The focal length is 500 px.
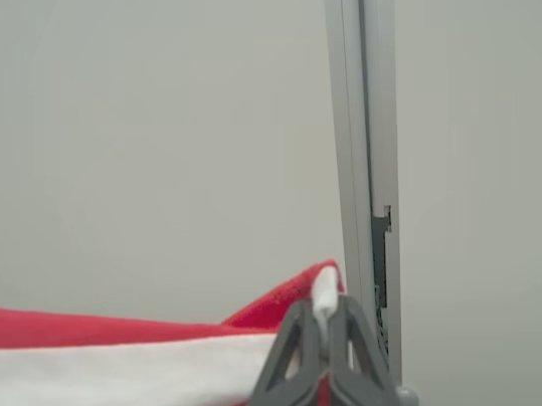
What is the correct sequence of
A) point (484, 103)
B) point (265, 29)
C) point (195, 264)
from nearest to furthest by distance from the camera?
point (484, 103), point (265, 29), point (195, 264)

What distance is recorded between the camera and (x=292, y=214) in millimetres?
638

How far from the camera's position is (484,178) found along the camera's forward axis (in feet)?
1.849

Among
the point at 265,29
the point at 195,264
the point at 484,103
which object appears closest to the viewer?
the point at 484,103

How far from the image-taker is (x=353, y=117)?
595 millimetres

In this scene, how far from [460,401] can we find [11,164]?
27.93 inches

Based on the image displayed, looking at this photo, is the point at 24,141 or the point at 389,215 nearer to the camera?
the point at 389,215

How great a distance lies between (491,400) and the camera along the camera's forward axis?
0.619m

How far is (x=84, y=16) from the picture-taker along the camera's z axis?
2.157 feet

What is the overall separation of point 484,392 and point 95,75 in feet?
2.148

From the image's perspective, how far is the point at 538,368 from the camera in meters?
0.588

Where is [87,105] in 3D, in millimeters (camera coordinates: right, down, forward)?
(-235, -124, 684)

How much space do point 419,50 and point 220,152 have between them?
0.265m

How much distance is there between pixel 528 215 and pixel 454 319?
0.160m

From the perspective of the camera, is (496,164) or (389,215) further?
(389,215)

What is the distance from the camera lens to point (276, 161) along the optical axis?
62.8cm

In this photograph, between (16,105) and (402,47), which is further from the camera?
(16,105)

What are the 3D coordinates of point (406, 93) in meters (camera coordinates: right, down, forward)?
(0.154, -0.124, 0.573)

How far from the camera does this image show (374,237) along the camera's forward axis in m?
0.624

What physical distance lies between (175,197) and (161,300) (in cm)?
15.9

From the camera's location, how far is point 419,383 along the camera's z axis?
64.8cm

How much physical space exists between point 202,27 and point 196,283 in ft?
1.077

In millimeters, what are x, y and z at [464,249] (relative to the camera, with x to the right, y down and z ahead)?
(236, 56, 588)
